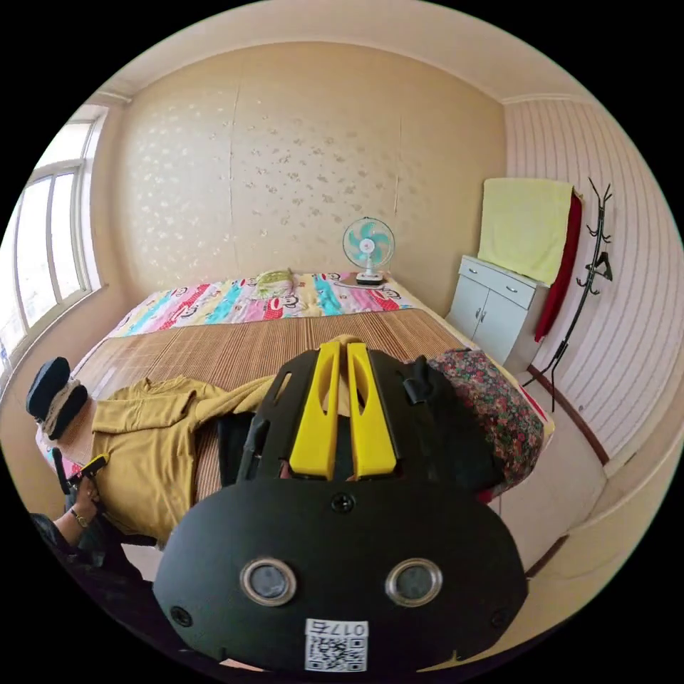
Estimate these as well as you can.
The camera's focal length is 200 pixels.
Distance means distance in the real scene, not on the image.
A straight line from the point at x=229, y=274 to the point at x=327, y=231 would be 95 centimeters long.
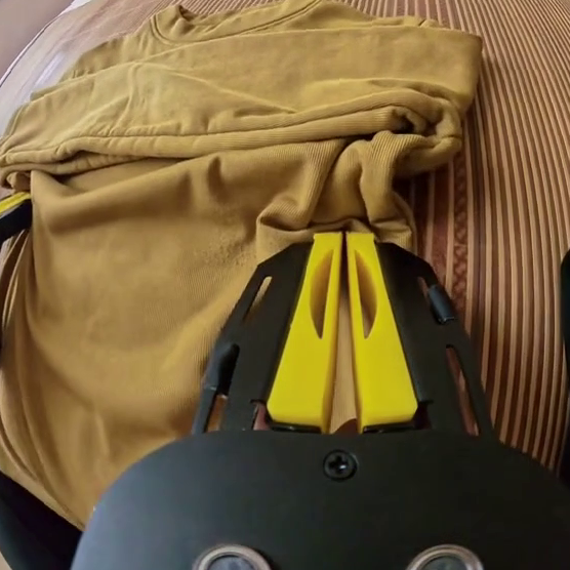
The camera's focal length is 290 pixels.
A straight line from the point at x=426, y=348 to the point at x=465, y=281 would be 9 centimeters long.
